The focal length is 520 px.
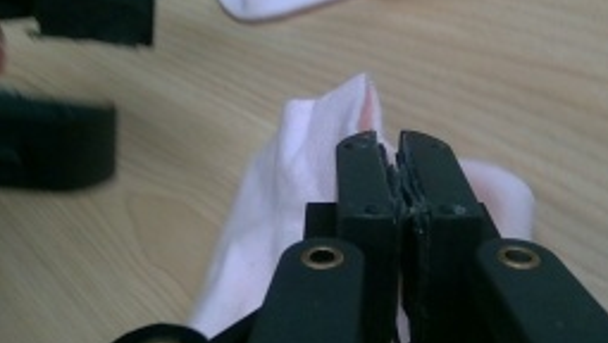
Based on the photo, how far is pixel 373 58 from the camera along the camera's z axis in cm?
20.7

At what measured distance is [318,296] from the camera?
6.3 centimetres

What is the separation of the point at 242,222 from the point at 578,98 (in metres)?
0.119

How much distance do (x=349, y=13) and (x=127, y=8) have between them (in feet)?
0.306

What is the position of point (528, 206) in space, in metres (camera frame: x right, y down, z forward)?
(0.066, 0.010, 0.147)

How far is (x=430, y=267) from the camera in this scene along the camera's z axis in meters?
0.076

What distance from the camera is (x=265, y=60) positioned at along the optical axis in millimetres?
224

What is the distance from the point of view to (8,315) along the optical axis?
0.183 m

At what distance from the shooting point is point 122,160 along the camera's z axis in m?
0.212

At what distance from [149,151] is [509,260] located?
168mm

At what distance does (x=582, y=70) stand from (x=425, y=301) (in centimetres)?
13.8

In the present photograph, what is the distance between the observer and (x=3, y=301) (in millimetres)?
187

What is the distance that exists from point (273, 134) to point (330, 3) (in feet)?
0.294

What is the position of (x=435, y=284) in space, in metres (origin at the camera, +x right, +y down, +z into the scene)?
(0.020, 0.017, 0.076)

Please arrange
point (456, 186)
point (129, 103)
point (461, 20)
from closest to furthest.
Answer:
point (456, 186) < point (461, 20) < point (129, 103)

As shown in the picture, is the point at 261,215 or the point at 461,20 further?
the point at 461,20

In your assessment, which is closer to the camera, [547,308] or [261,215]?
[547,308]

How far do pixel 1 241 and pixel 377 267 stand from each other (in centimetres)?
17.8

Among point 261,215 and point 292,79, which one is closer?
point 261,215

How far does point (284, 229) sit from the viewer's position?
13.0 centimetres

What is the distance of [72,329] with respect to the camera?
0.173 metres

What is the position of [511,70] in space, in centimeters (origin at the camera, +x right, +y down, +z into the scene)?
(7.7, -3.7, 18.4)

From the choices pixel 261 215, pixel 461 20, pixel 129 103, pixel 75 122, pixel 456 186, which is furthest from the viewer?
pixel 129 103
